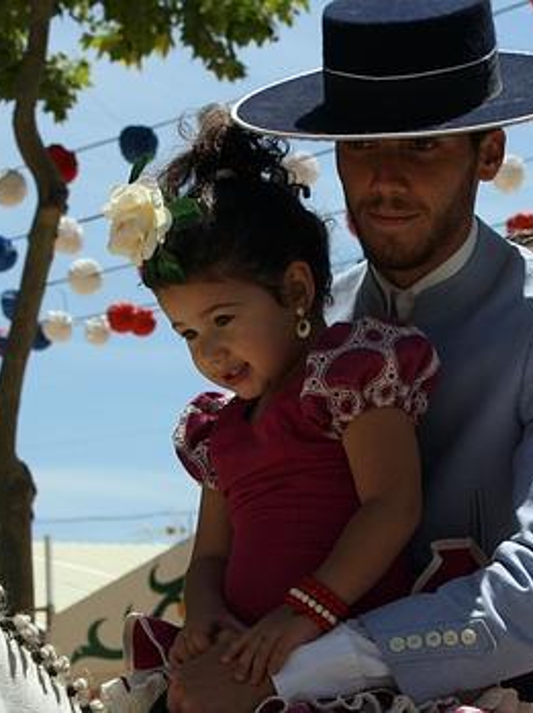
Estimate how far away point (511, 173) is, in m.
12.055
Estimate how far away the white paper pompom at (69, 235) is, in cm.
1233.6
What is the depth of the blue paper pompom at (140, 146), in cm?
1048.4
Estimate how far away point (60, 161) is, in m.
10.688
